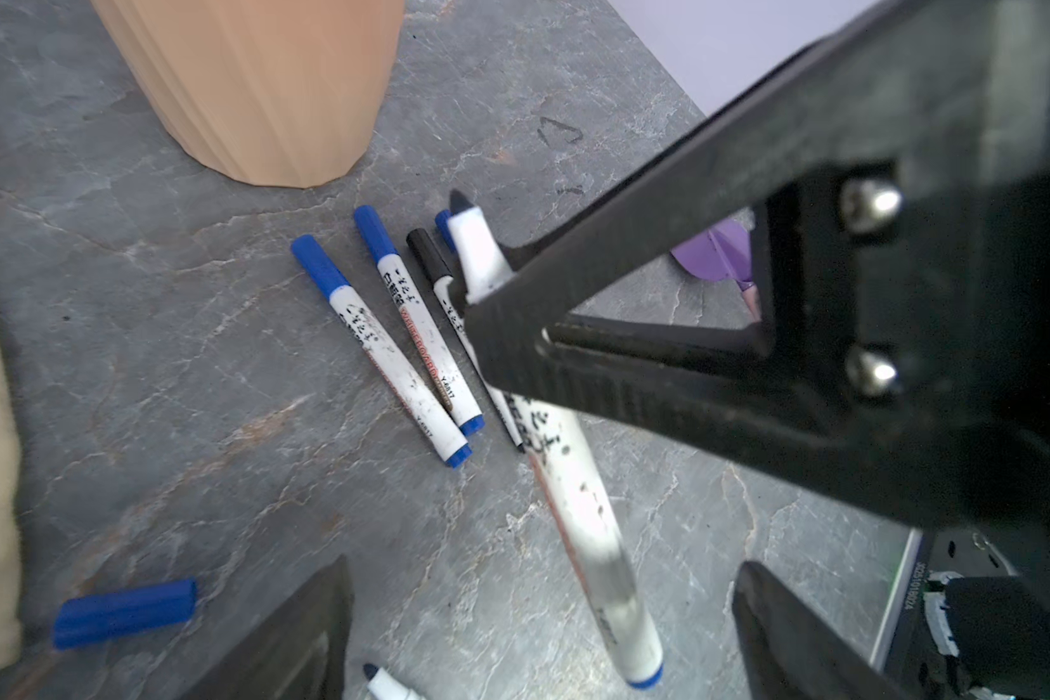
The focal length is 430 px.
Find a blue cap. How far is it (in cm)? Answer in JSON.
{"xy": [99, 617], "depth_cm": 13.8}
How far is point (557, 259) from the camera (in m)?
0.071
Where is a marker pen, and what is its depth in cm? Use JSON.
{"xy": [407, 384], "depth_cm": 20.9}
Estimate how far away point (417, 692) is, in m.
0.170
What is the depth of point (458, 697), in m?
0.174
